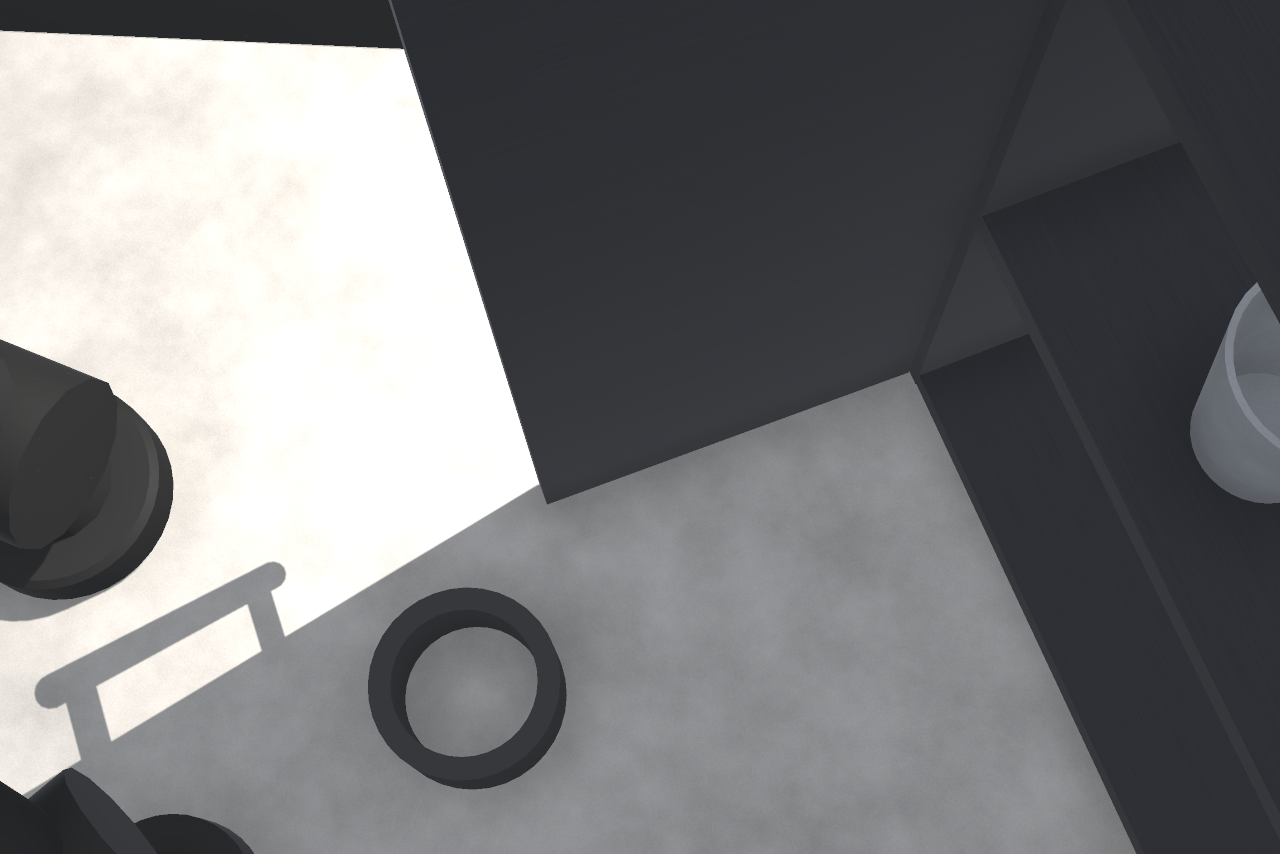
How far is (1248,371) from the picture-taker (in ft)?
2.332

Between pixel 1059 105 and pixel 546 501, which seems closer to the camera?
pixel 1059 105

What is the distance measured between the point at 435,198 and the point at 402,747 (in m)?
0.333

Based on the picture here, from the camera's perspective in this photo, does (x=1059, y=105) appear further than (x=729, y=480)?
No

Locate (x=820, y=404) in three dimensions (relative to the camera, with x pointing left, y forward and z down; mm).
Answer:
(-102, 952, -13)

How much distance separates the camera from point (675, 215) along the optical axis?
64.0 cm

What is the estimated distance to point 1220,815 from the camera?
86.7 centimetres

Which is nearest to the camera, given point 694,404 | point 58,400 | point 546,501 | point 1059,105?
point 1059,105

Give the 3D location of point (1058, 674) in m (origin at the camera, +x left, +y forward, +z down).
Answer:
(-0.223, 0.894, 0.132)

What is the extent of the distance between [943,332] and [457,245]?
29.4 centimetres

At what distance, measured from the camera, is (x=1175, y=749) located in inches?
34.56

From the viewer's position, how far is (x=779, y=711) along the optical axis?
2.963ft

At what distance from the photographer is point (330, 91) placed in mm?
1025

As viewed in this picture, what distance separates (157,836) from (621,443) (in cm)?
31.1

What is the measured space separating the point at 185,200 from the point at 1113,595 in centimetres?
58.2

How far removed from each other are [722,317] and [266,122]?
39.3 cm

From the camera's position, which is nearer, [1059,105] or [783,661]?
[1059,105]

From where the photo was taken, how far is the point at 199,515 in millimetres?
945

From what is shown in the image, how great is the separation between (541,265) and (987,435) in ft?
1.246

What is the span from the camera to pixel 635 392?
2.675 ft

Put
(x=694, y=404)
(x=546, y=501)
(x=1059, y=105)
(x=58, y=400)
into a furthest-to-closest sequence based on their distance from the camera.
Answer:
(x=546, y=501) > (x=694, y=404) > (x=58, y=400) > (x=1059, y=105)

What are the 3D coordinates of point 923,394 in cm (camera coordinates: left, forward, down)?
(-16.0, 95.0, -1.8)

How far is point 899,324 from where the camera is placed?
2.846 feet
